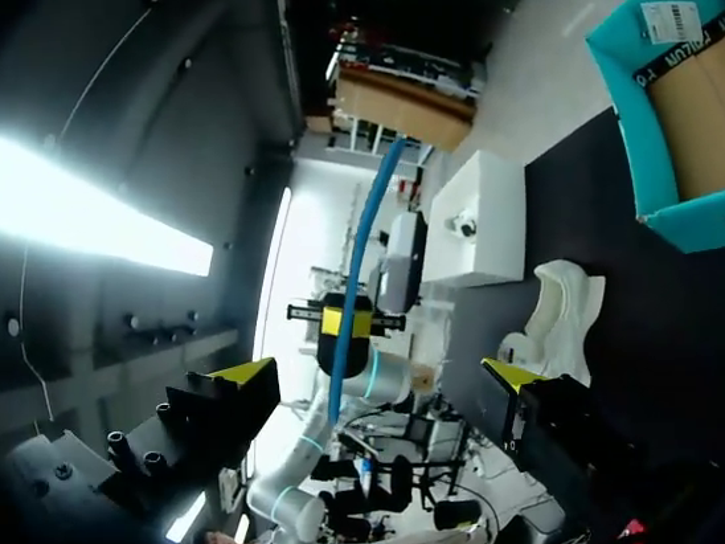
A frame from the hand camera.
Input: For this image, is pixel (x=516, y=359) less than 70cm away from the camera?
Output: Yes.
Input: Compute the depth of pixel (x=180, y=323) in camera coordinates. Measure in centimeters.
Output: Roughly 330.0cm.
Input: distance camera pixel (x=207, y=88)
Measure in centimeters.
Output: I'd say 251.5cm.
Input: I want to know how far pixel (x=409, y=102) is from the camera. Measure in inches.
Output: Its depth is about 112.3in.
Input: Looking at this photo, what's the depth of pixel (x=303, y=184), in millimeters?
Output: 5028mm.
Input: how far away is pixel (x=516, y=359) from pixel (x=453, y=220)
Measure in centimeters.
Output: Roughly 60.3cm.
